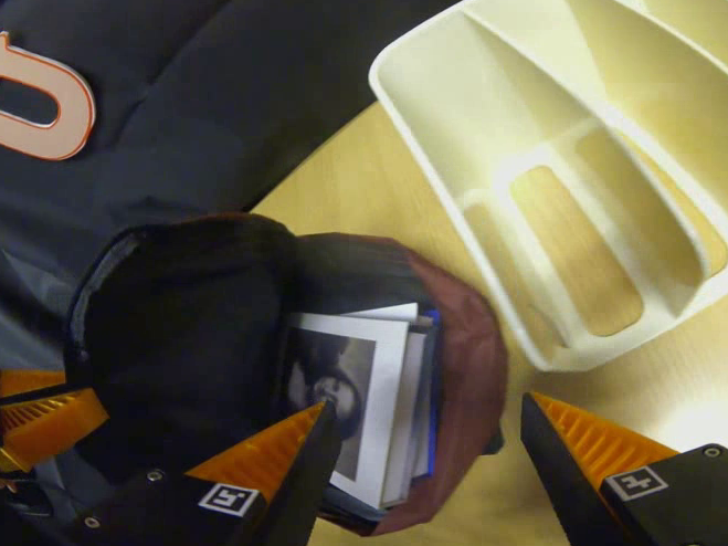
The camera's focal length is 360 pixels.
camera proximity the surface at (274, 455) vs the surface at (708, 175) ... surface at (274, 455)
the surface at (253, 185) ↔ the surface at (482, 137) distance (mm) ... 475
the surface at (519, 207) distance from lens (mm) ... 295
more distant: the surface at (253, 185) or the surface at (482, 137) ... surface at (253, 185)
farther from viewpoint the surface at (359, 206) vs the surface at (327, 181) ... surface at (327, 181)
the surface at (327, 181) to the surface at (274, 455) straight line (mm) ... 496
